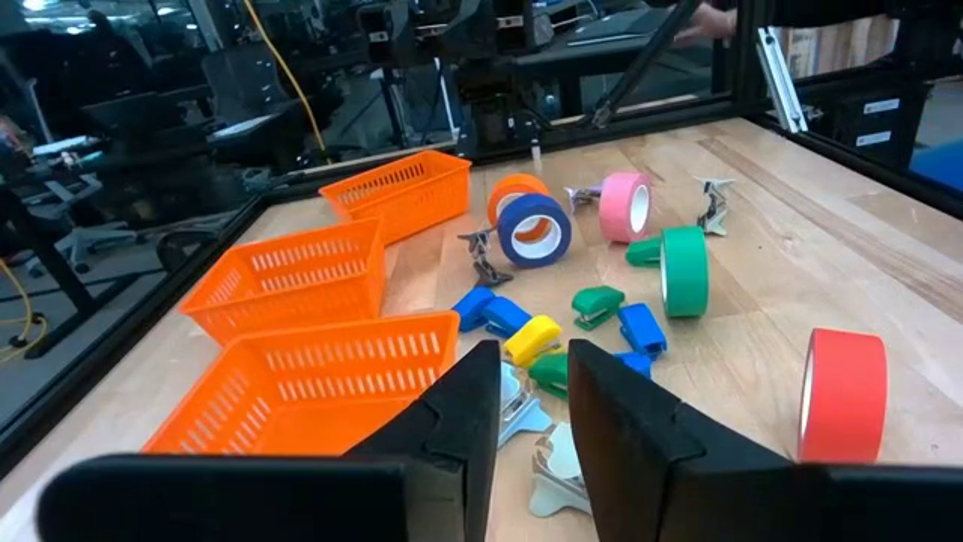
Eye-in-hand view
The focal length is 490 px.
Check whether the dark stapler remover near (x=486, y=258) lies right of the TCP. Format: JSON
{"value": false}
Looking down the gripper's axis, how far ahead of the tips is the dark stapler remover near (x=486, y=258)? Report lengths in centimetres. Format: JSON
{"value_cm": 36.1}
